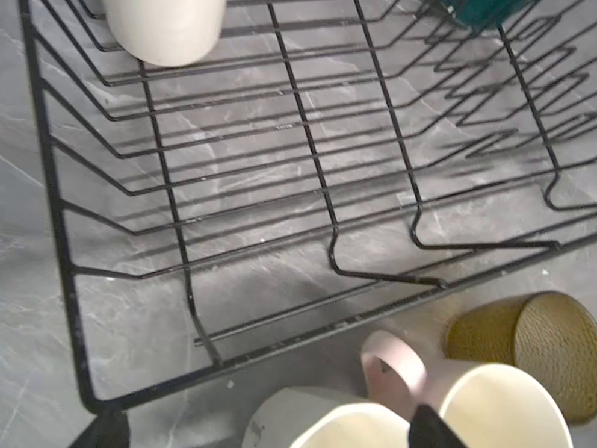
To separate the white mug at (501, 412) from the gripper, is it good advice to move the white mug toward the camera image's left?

No.

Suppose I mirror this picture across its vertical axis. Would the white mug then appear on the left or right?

Left.

